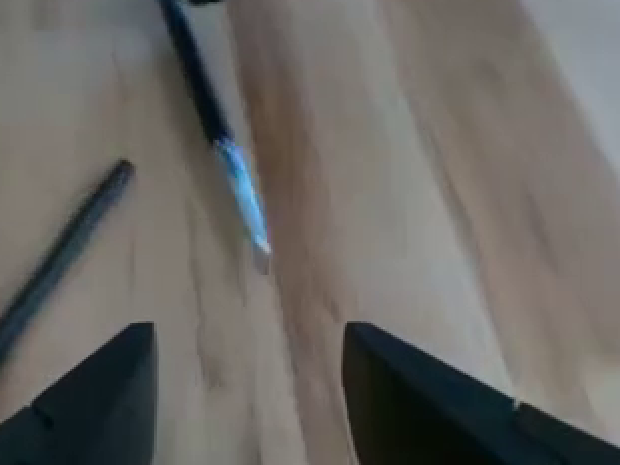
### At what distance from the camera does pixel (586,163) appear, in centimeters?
Roughly 17.5 cm

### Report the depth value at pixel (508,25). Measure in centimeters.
Roughly 20.1 cm

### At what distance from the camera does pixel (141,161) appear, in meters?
Roughly 0.159 m

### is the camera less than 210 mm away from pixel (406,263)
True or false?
True

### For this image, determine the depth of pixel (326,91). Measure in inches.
Roughly 7.0 in

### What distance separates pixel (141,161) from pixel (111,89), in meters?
Roughly 0.027 m

